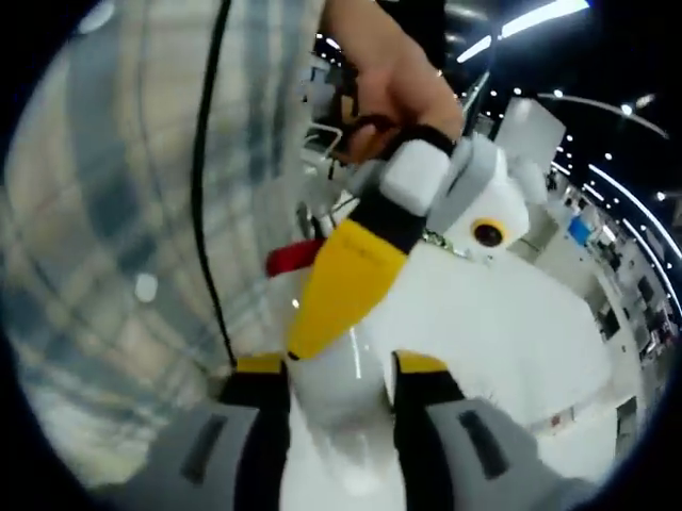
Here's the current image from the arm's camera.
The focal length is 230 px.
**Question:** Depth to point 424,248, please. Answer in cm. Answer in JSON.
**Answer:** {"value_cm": 40.6}

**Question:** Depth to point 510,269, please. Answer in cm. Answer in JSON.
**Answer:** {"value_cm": 45.1}

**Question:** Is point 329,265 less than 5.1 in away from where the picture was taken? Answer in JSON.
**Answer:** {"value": true}

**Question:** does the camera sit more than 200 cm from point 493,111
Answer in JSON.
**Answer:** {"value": true}

